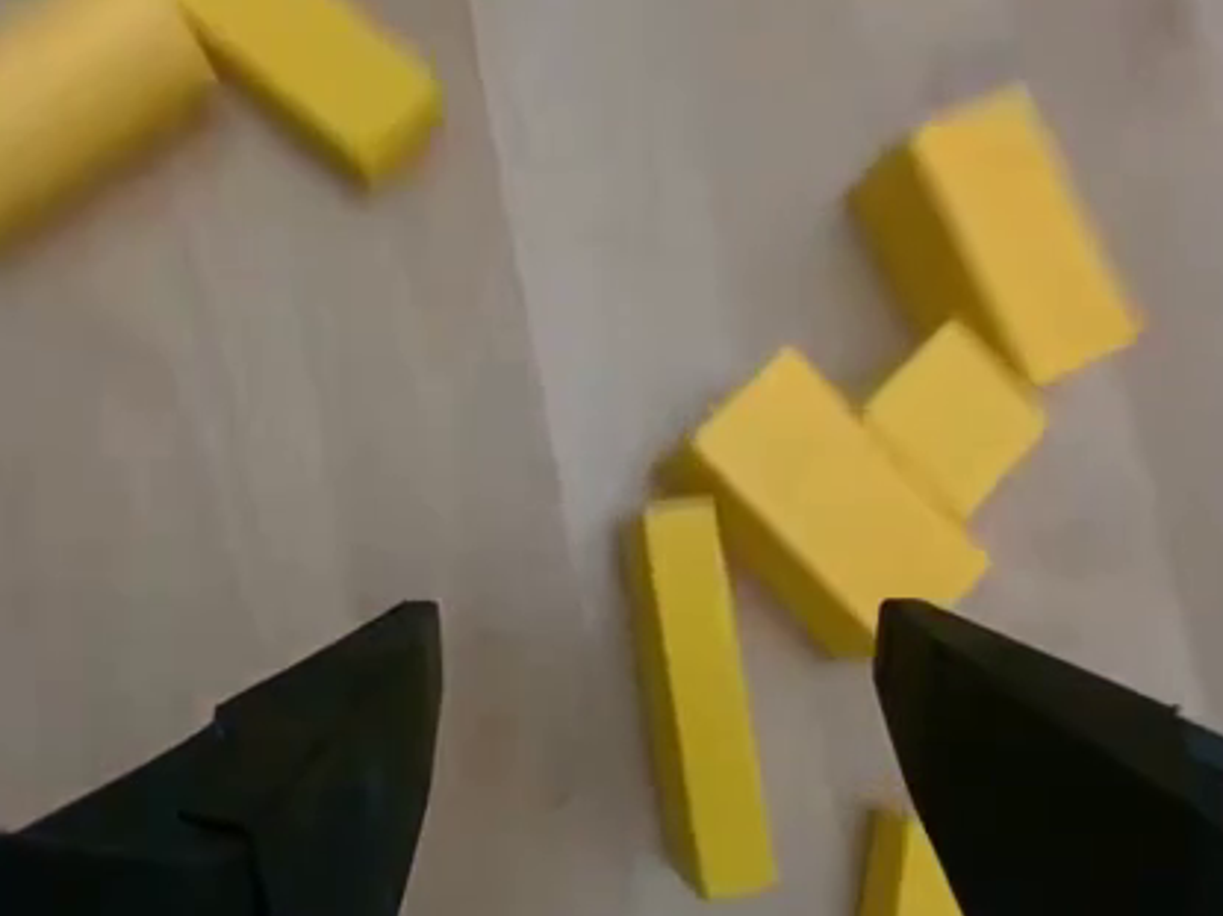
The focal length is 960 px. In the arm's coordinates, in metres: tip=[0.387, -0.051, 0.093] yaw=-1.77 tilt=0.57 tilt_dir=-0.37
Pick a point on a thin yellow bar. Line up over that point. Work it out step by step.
Thin yellow bar: at (696, 687)
Going straight down, the gripper lands at: (575, 653)
Gap right in the image ≈ 0.021 m
Gap up in the image ≈ -0.007 m
Image right, in the arm's axes = (cos(yaw), sin(yaw)) = (cos(-1.77), sin(-1.77)) = (-0.198, -0.980)
Image up, in the arm's axes = (-sin(yaw), cos(yaw)) = (0.980, -0.198)
Move = gap right * image right + gap up * image up = 0.021 * (-0.198, -0.980) + (-0.007) * (0.980, -0.198) = (-0.011, -0.019) m
New position = tip + move = (0.387, -0.051) + (-0.011, -0.019) = (0.376, -0.070) m
Distance to move = sqrt((-0.011)^2 + (-0.019)^2) = 0.022 m
Lined up before the move (within 0.02 m)? 0.022 >= 0.02, so no
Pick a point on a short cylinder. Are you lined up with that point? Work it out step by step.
Short cylinder: at (27, 98)
Going straight down, the gripper lands at: (575, 653)
Gap right in the image ≈ -0.108 m
Gap up in the image ≈ 0.103 m
Image right, in the arm's axes = (cos(yaw), sin(yaw)) = (cos(-1.77), sin(-1.77)) = (-0.198, -0.980)
Image up, in the arm's axes = (-sin(yaw), cos(yaw)) = (0.980, -0.198)
Move = gap right * image right + gap up * image up = -0.108 * (-0.198, -0.980) + 0.103 * (0.980, -0.198) = (0.122, 0.085) m
New position = tip + move = (0.387, -0.051) + (0.122, 0.085) = (0.509, 0.034) m
Distance to move = sqrt(0.122^2 + 0.085^2) = 0.149 m
Lined up (within 0.02 m)? 0.149 >= 0.02, so no
